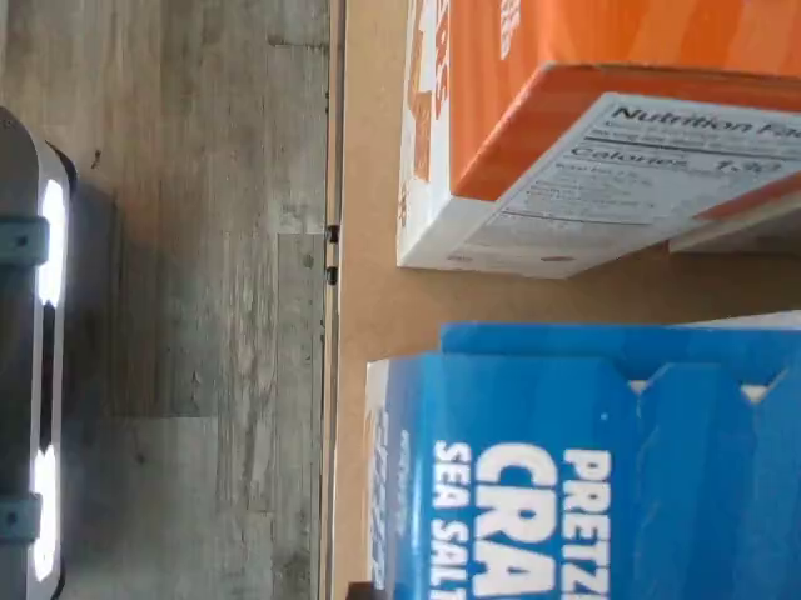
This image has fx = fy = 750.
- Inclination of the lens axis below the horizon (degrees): 83
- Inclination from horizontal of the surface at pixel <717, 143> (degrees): 89
